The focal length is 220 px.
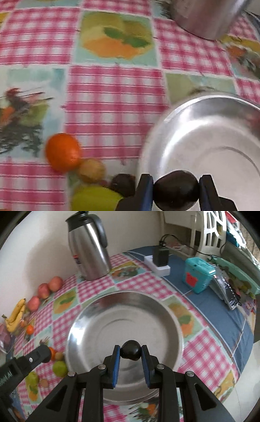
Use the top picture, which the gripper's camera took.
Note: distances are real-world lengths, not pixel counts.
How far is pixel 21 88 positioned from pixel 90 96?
0.089 meters

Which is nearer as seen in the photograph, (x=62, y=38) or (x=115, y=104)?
(x=115, y=104)

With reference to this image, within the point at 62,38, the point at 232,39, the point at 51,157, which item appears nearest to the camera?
the point at 51,157

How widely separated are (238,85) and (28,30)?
32.9cm

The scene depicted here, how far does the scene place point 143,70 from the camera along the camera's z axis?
280 mm

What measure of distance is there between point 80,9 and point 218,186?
1.069ft

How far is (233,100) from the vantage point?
244 millimetres

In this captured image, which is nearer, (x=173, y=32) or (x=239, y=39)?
(x=173, y=32)

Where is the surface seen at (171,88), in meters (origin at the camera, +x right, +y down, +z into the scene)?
(0.054, -0.023, 0.274)

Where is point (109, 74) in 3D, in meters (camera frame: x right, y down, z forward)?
(-0.026, -0.039, 0.268)

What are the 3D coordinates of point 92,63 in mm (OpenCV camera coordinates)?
(-49, -53, 270)

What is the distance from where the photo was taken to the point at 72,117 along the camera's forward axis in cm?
22.8

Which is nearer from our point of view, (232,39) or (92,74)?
(92,74)

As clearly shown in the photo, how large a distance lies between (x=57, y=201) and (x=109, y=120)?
0.102 metres

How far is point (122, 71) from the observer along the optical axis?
0.894 ft

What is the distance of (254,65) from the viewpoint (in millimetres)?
339

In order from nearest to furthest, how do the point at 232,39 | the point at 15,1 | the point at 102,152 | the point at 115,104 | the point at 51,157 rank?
1. the point at 51,157
2. the point at 102,152
3. the point at 115,104
4. the point at 15,1
5. the point at 232,39

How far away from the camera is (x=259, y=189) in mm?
219

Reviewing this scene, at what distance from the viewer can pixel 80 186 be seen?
0.194 metres

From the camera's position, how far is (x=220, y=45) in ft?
1.149

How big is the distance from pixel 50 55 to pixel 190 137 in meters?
0.204

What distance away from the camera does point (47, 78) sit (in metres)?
0.248
